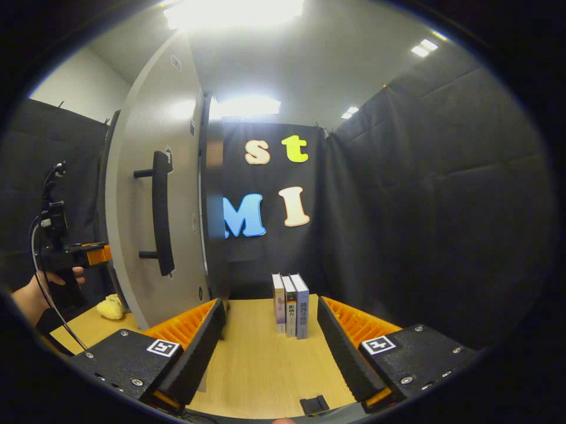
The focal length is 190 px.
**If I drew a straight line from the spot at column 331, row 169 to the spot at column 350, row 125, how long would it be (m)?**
0.141

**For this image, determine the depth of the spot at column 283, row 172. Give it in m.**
0.464

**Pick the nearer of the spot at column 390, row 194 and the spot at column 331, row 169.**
spot at column 390, row 194

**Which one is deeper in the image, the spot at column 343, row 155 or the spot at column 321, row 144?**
spot at column 321, row 144

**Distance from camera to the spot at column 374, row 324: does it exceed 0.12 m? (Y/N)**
N

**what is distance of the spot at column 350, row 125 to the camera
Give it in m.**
0.393

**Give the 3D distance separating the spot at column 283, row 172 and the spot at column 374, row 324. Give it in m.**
0.429

